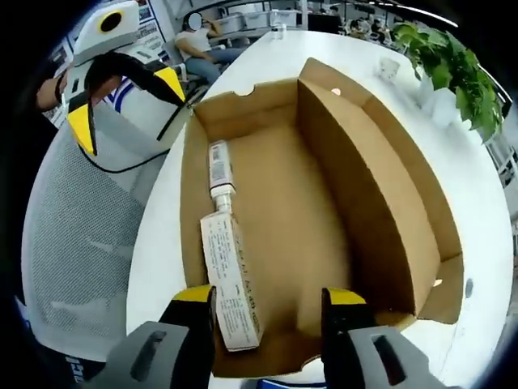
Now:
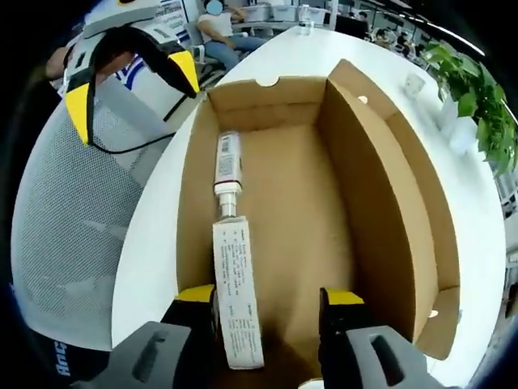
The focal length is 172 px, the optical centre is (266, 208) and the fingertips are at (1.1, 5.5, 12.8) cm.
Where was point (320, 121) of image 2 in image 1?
[298, 120]
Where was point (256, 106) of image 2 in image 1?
[238, 115]
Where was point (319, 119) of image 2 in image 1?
[297, 118]
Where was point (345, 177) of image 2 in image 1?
[328, 168]
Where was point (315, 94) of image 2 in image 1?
[289, 95]
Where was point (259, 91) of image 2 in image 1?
[239, 100]
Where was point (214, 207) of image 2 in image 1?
[212, 209]
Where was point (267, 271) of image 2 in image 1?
[265, 263]
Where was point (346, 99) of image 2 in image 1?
[317, 95]
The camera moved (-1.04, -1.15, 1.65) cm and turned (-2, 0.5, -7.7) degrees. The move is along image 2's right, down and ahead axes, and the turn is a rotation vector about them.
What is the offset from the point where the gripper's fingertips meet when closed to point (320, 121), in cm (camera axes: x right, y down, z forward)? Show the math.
Same point in image 1: (298, 120)
Lens distortion: too large to triangulate
Depth by eye ≈ 21.7 cm
Right of the camera ≈ 7.7 cm
Down from the camera ≈ -12.6 cm
From the fingertips = (right, down, depth) − fingertips = (7.7, -12.6, 21.7) − (1.1, 5.5, 12.8) = (6.6, -18.1, 8.9) cm
Would closing now pinch that exact spot? no
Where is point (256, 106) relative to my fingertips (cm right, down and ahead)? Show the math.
Same point in image 1: (238, 115)
Lens distortion: too large to triangulate
Depth by eye ≈ 19.3 cm
Right of the camera ≈ -1.4 cm
Down from the camera ≈ -13.1 cm
From the fingertips = (right, down, depth) − fingertips = (-1.4, -13.1, 19.3) − (1.1, 5.5, 12.8) = (-2.5, -18.6, 6.5) cm
Would closing now pinch that exact spot? no
